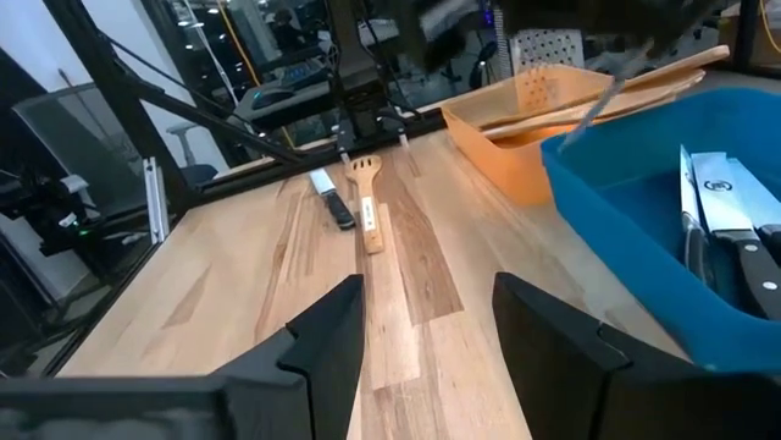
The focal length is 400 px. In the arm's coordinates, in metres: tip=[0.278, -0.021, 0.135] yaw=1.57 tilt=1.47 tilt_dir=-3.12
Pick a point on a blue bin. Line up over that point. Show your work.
Blue bin: at (732, 220)
Spot straight below the gripper: below the image
Error right in the image ≈ 0.208 m
Error up in the image ≈ 0.171 m
Image right, in the arm's axes = (cos(yaw), sin(yaw)) = (cos(1.57), sin(1.57)) = (0.001, 1.000)
Image up, in the arm's axes = (-sin(yaw), cos(yaw)) = (-1.000, 0.001)
Move = error right · image right + error up · image up = 0.208 · (0.001, 1.000) + 0.171 · (-1.000, 0.001) = (-0.171, 0.208) m
Goal = tip + move = (0.278, -0.021) + (-0.171, 0.208) = (0.107, 0.187) m
Distance to move = √((-0.171)² + 0.208²) = 0.269 m
Lined up before moving (within 0.02 m)? 0.269 ≥ 0.02, so no
